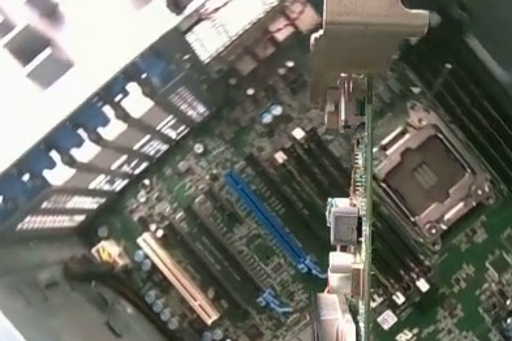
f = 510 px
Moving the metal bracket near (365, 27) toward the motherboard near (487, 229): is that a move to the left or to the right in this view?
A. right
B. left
A
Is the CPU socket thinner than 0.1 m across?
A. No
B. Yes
B
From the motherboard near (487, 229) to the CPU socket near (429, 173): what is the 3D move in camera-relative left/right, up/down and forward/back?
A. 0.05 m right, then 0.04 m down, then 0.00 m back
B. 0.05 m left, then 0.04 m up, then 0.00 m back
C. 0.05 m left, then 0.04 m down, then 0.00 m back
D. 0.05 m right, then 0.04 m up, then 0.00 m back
B
